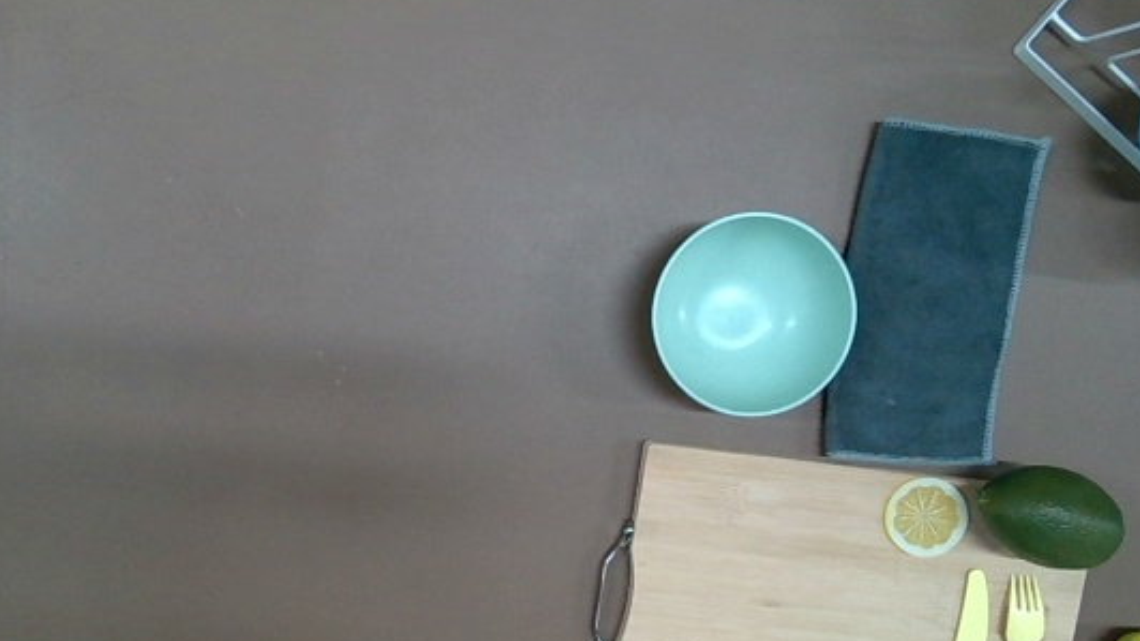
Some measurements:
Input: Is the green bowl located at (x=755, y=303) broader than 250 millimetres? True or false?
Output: False
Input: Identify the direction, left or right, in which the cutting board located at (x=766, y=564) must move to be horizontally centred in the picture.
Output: Left
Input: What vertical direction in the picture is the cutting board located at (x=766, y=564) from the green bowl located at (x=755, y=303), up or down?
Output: Down
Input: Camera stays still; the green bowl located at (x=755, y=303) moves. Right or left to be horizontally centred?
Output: Left
